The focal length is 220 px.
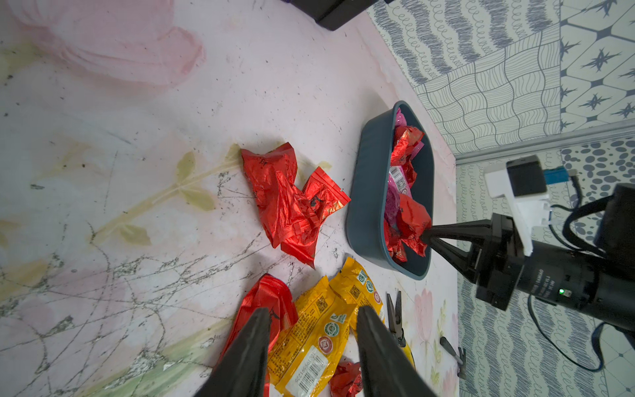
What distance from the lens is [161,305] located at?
163 mm

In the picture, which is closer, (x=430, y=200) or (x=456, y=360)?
(x=430, y=200)

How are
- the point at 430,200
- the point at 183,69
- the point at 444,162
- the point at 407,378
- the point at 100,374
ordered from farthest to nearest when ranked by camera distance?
the point at 444,162 → the point at 430,200 → the point at 183,69 → the point at 100,374 → the point at 407,378

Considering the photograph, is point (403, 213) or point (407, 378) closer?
point (407, 378)

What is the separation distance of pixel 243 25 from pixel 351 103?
19.0 centimetres

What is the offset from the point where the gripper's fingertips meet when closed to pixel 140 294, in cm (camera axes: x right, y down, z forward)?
(-12.1, 1.6, 6.0)

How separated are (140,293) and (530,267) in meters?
0.375

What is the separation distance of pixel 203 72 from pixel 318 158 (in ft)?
0.511

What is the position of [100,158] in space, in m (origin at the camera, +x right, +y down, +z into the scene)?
(-0.143, -0.022, 0.149)

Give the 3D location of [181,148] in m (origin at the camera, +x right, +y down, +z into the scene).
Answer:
(-0.109, -0.034, 0.183)

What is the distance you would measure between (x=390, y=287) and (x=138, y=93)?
416mm

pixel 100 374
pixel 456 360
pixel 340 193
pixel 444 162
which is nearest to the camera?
pixel 100 374

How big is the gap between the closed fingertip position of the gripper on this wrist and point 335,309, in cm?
16.8

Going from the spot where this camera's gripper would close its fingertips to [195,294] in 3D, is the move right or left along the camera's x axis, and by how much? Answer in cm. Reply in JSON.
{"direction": "left", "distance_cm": 9.5}

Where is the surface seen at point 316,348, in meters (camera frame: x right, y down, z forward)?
(0.002, 0.133, 0.204)

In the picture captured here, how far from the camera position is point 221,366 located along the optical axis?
0.210 feet

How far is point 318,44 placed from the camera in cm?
32.3

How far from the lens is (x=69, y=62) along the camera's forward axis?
0.469ft

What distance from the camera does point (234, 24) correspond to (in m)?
0.230

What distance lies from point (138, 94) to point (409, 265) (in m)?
0.387

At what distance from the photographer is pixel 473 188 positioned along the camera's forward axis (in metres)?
0.797

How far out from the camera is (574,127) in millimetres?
630

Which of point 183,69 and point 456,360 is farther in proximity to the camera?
point 456,360

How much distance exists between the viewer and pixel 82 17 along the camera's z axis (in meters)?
0.149

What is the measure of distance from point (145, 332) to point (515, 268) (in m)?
0.353

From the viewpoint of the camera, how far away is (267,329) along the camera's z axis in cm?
9.1

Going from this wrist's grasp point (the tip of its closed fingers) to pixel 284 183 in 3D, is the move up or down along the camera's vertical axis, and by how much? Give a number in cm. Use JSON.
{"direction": "up", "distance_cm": 5.9}
